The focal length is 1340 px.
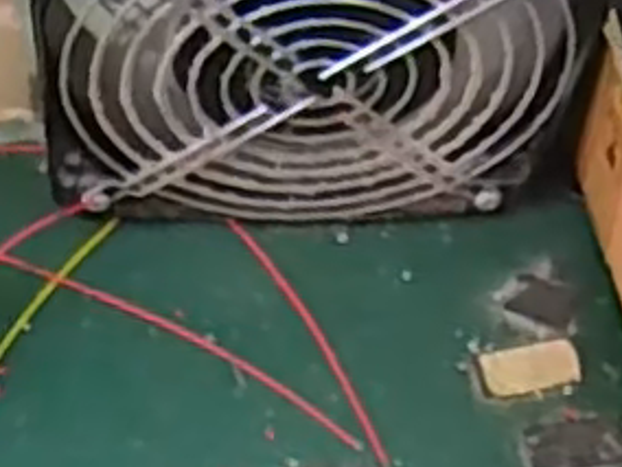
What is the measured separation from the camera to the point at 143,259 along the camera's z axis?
418mm

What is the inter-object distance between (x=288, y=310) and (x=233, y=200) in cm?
3.8

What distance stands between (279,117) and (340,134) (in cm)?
2.0

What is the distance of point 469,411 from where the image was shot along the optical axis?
40.1 centimetres

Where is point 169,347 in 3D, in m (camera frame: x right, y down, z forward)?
(-0.043, 0.034, 0.401)

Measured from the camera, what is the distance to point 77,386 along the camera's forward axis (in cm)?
39.3

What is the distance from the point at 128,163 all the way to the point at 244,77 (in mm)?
52

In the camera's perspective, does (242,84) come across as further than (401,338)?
No

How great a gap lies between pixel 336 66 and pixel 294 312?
0.09 m

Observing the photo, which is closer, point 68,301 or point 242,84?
point 242,84

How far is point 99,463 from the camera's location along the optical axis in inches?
15.01

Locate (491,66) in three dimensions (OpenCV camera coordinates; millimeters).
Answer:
(49, -45, 363)

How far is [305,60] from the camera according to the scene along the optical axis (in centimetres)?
35.6

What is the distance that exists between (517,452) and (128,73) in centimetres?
15.9

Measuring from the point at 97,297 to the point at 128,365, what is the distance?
25 millimetres

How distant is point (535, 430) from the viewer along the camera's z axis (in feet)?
1.31

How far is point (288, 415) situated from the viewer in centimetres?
39.4

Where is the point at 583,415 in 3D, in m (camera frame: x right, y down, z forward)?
(0.082, 0.054, 0.402)

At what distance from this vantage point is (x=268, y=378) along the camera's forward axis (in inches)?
15.72

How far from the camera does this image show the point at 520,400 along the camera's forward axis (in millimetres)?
403
